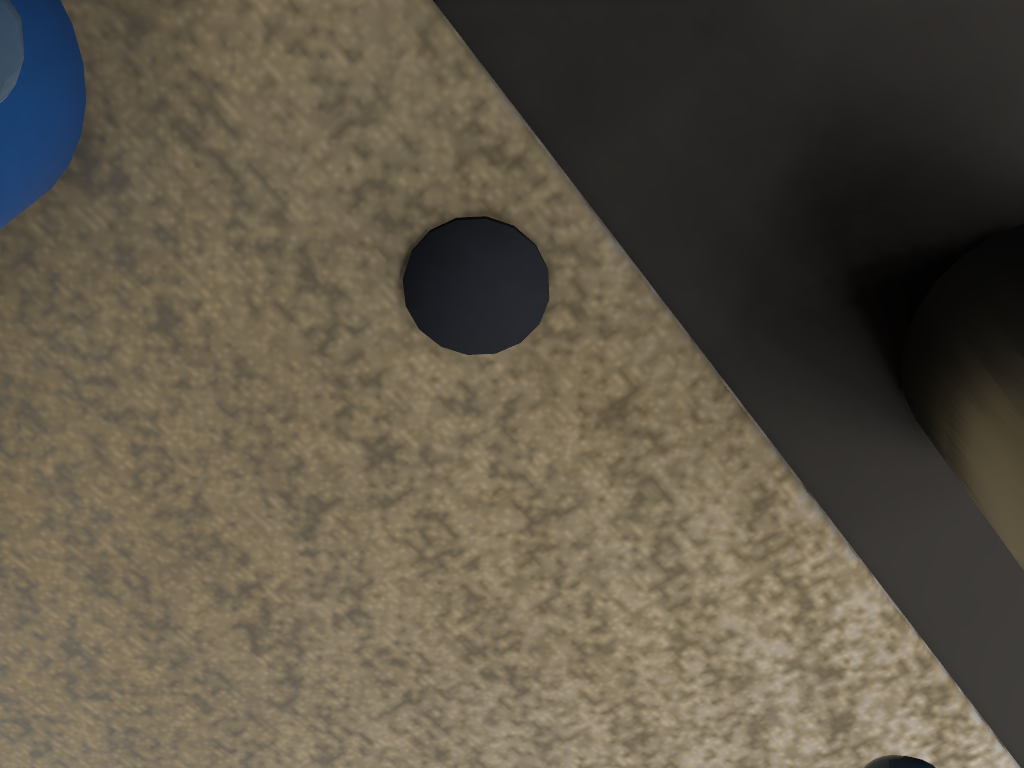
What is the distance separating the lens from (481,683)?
0.986 ft

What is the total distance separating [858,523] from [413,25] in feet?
0.602

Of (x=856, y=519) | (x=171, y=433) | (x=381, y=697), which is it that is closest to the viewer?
(x=171, y=433)

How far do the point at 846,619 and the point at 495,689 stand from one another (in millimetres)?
108

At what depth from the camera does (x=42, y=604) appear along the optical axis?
0.287 m

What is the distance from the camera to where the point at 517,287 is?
0.231 metres

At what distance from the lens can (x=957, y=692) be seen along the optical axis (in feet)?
0.991

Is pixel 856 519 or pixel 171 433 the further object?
pixel 856 519

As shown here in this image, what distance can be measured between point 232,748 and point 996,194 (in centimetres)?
27.6

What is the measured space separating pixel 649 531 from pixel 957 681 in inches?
4.80

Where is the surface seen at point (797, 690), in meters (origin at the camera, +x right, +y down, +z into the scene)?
(0.088, 0.095, 0.301)

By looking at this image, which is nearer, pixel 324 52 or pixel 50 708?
pixel 324 52

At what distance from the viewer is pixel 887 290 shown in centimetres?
24.7

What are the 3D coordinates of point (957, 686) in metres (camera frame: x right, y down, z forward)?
(0.139, 0.094, 0.303)

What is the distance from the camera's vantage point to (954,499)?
277 mm

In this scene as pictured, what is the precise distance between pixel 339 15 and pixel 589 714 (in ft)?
0.710

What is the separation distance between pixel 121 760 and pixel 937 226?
0.293m

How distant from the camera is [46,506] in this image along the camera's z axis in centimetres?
27.0

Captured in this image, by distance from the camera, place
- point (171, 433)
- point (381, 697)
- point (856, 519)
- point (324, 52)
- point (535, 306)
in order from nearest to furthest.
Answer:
point (324, 52)
point (535, 306)
point (171, 433)
point (856, 519)
point (381, 697)

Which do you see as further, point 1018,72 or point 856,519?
point 856,519

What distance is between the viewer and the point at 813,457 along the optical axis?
271 mm

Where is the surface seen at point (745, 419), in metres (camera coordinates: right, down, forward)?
(0.062, 0.009, 0.256)

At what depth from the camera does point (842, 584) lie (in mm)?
282
